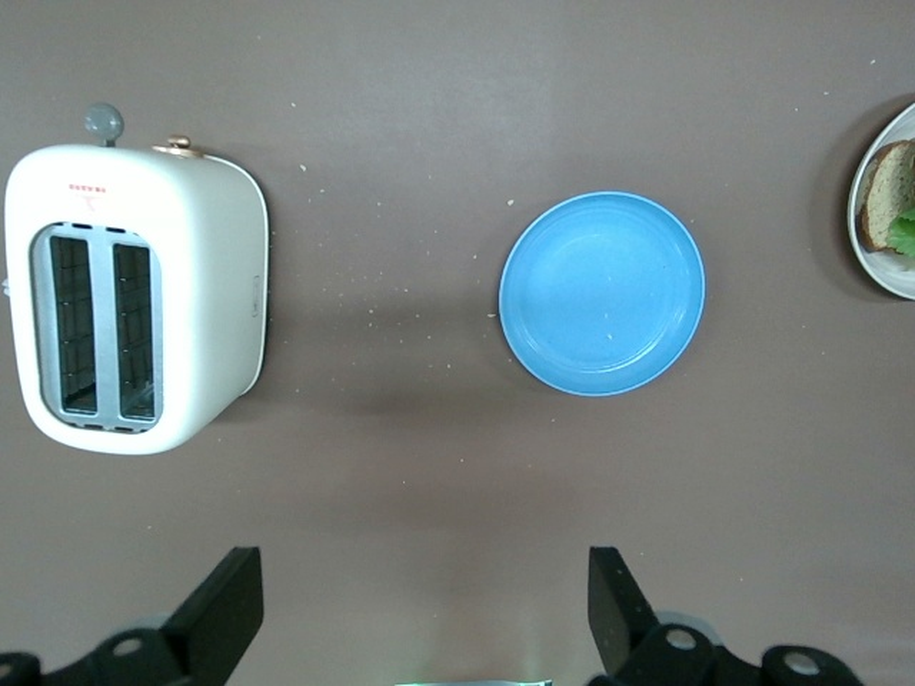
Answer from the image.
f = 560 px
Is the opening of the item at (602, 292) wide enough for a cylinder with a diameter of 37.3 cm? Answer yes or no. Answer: No
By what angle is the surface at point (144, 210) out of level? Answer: About 3°
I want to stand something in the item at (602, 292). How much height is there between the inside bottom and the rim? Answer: About 1.6 cm
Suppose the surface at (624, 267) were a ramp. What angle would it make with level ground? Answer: About 3°
